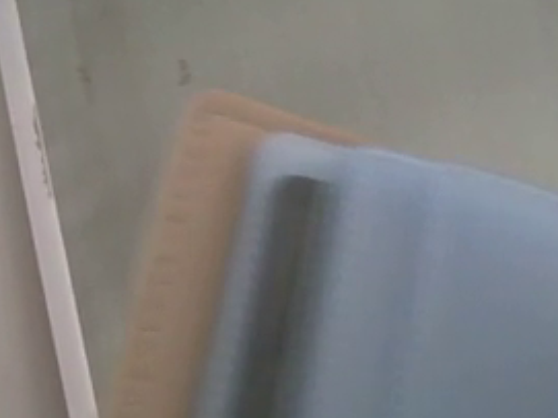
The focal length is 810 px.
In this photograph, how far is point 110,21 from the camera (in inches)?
31.60

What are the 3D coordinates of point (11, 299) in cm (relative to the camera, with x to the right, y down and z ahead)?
(-25.1, 8.5, 74.9)

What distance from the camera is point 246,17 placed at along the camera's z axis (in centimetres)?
82.3

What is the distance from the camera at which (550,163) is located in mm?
849

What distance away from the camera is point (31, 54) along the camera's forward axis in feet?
2.586

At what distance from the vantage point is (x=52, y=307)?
0.752 m

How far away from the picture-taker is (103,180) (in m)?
0.787

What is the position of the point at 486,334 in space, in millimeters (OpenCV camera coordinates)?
(25, 15, 99)

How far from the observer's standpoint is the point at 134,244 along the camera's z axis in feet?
2.583

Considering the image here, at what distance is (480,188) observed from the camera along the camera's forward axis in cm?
10.3

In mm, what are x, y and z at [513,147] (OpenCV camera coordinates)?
(241, -63, 845)

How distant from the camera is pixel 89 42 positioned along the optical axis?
797mm
